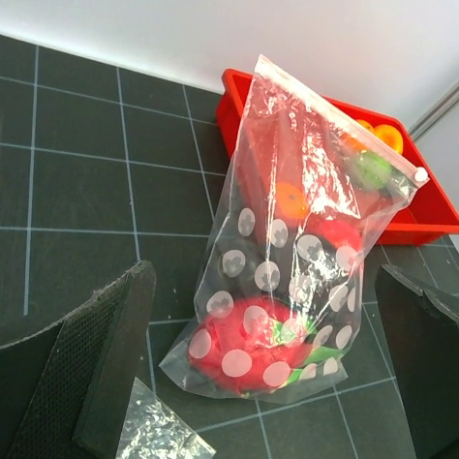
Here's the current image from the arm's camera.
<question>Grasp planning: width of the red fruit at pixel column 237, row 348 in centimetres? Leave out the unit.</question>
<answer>8.9</answer>
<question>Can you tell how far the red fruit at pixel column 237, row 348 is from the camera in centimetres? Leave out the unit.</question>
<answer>32.9</answer>
